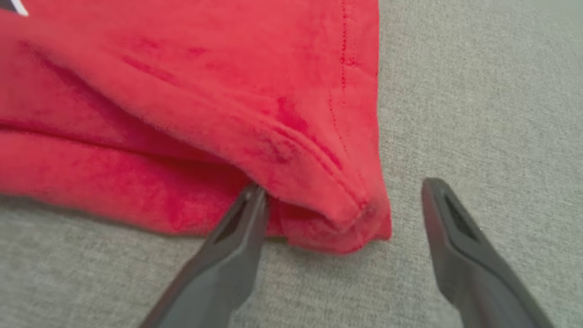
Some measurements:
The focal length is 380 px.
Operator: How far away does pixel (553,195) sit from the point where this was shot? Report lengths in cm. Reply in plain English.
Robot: Seen from the camera, pixel (553,195) lies at a depth of 15.5cm.
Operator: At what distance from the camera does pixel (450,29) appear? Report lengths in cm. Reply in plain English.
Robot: The distance between the lens and pixel (450,29) is 21.9cm.
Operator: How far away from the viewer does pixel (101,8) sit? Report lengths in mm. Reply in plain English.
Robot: Pixel (101,8) lies at roughly 155mm from the camera.
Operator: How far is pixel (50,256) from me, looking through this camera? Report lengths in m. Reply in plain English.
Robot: The estimated depth of pixel (50,256) from the camera is 0.109m.
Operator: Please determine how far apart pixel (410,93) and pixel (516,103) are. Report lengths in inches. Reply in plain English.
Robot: The distance from pixel (410,93) to pixel (516,103) is 2.5in.
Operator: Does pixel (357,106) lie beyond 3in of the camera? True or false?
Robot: True
